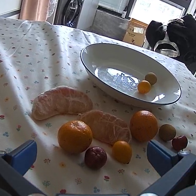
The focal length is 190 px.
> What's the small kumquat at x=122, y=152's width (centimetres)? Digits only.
2.5
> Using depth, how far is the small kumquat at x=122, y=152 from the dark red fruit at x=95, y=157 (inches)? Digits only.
1.4
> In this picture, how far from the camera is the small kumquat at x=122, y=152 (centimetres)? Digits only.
22.1
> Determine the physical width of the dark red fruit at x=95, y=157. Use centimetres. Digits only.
2.6
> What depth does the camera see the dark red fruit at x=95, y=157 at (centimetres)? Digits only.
20.4
